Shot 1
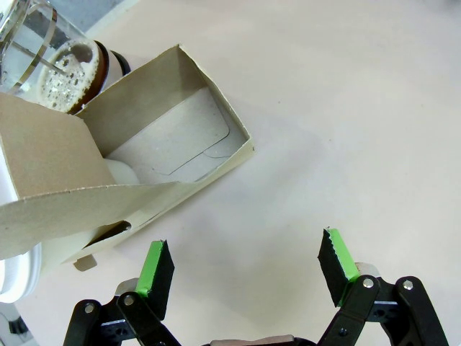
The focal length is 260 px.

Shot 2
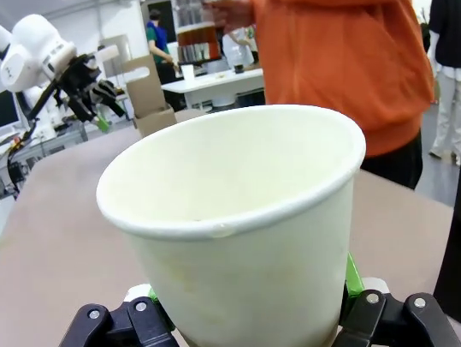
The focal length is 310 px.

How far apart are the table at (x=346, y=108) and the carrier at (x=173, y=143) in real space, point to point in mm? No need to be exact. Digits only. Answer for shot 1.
174

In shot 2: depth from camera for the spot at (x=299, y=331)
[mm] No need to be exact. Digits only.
85

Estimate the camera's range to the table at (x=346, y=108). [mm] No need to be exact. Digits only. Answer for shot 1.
231

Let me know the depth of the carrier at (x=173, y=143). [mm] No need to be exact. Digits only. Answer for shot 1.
253

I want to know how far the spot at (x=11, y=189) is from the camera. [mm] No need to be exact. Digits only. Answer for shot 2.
2042

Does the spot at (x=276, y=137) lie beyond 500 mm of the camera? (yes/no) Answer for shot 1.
No

